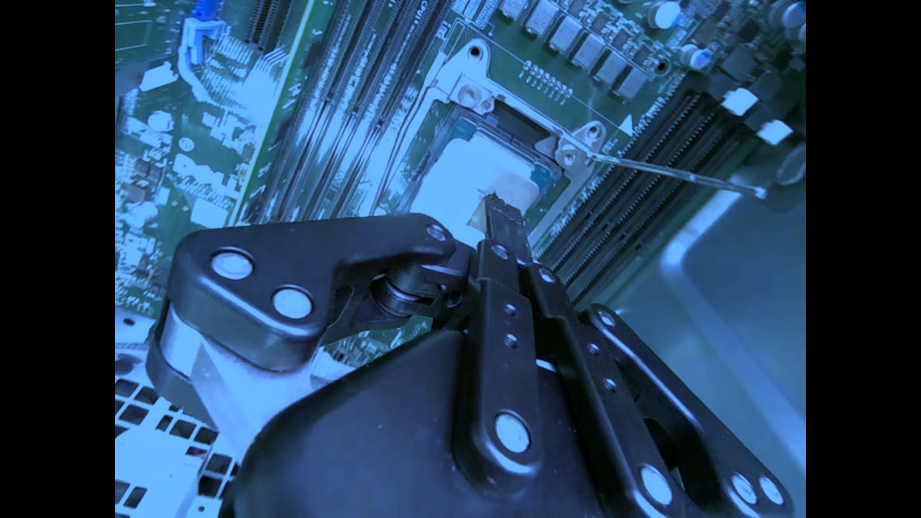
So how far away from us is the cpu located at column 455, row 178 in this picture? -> 17.0cm
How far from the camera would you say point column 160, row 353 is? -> 7.5cm
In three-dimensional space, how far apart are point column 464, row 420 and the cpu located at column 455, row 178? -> 11.9cm
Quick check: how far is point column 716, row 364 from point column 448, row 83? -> 14.2cm
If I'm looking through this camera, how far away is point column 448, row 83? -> 15.7cm
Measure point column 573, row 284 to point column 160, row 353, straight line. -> 17.1cm
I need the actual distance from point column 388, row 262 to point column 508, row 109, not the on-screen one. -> 9.2cm
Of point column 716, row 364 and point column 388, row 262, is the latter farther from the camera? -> No
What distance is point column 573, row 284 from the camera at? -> 20.7cm
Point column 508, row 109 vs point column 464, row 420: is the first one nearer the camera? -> No
